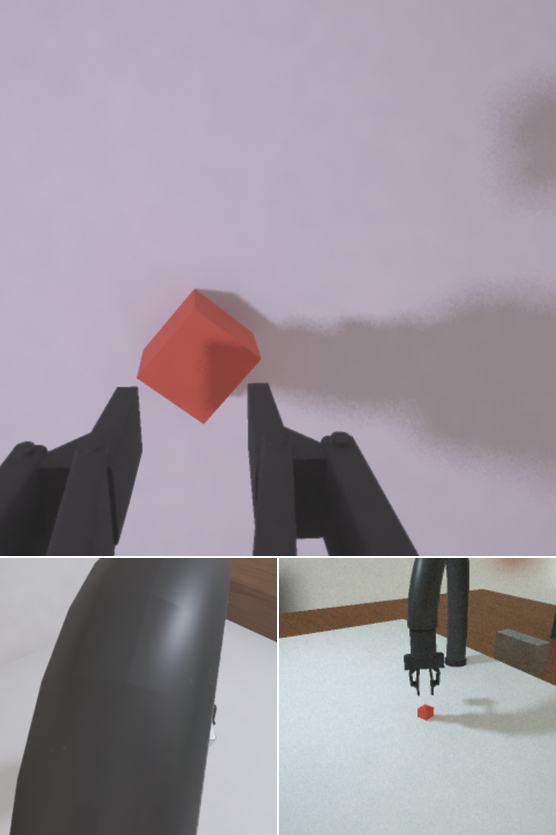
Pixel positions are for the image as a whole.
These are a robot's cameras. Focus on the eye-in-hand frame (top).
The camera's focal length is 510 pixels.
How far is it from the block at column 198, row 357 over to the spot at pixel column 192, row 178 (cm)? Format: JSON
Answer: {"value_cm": 7}
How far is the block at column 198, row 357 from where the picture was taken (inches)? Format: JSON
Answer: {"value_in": 8}
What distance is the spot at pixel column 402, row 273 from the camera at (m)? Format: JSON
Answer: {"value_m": 0.23}
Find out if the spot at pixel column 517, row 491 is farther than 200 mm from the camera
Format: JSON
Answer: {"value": true}
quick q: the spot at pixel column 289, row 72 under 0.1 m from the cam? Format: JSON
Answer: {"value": false}
